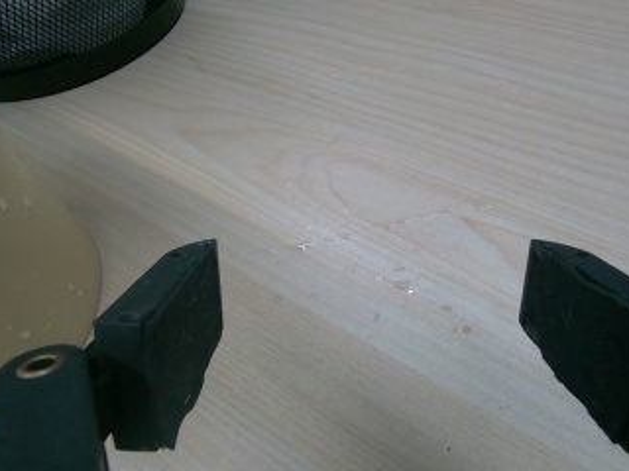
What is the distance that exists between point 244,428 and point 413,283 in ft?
0.267

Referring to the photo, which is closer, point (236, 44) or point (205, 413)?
point (205, 413)

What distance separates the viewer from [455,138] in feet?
0.694

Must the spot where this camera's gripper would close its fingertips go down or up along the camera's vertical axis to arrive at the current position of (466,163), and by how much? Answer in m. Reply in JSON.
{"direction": "up", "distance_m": 0.041}

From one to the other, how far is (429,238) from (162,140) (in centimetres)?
15.5

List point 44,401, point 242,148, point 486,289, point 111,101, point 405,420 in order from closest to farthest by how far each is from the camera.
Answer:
point 44,401, point 405,420, point 486,289, point 242,148, point 111,101

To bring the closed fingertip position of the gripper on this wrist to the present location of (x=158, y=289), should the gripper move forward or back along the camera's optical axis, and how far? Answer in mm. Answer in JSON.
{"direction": "back", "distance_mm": 37}

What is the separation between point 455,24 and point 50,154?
257 mm

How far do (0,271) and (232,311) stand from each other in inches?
3.01

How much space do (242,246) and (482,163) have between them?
0.389ft

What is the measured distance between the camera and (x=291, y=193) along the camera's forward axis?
204mm

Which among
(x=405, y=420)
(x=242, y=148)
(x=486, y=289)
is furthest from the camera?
(x=242, y=148)

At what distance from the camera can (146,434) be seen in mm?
69

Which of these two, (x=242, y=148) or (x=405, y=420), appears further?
(x=242, y=148)

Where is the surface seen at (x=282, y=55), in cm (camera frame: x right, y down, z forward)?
(-2.0, -11.5, 27.3)

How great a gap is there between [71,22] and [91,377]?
0.277 metres

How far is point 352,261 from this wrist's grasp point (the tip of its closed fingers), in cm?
6.6

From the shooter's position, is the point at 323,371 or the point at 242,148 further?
the point at 242,148

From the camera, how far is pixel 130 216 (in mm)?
209

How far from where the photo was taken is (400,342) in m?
0.155

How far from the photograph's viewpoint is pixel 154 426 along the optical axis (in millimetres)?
69

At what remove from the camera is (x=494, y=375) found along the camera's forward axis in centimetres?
14.4

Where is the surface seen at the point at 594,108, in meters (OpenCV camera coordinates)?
(0.144, -0.065, 0.212)

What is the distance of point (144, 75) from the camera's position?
0.918ft

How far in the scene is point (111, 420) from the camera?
67 mm

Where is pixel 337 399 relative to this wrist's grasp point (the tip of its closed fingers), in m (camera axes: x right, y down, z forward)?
(-0.006, 0.050, 0.035)

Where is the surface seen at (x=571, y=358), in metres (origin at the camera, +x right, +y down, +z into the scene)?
(0.050, 0.024, 0.081)
